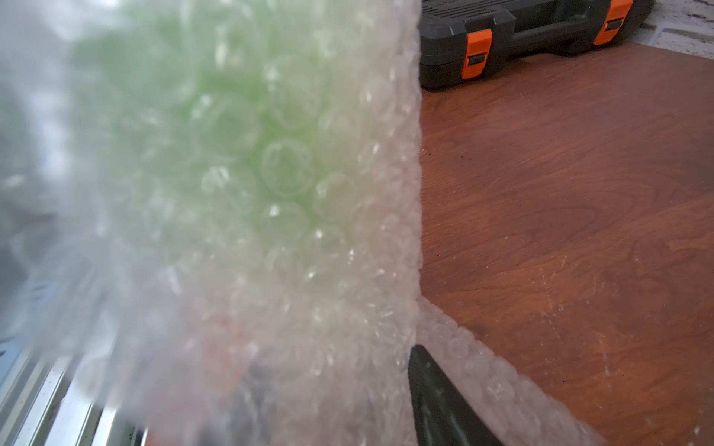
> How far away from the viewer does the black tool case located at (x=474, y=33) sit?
About 31.6 cm
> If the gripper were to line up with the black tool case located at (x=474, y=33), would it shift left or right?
Right
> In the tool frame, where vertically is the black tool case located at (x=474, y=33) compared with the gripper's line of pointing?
Up: 14.3 cm
